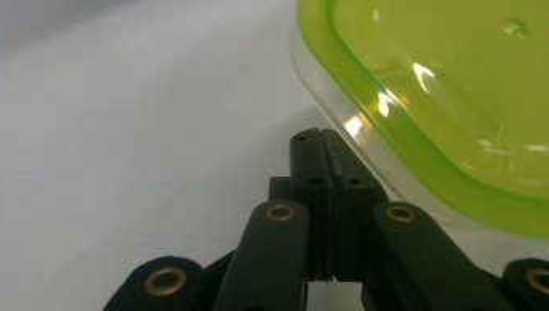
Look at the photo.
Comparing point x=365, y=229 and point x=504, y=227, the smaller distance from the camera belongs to point x=365, y=229.
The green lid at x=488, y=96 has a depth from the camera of 15.2 cm.
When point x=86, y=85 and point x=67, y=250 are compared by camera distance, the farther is point x=86, y=85.
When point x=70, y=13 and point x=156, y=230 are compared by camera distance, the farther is point x=70, y=13.
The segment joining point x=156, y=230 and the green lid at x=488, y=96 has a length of 14.8 cm.
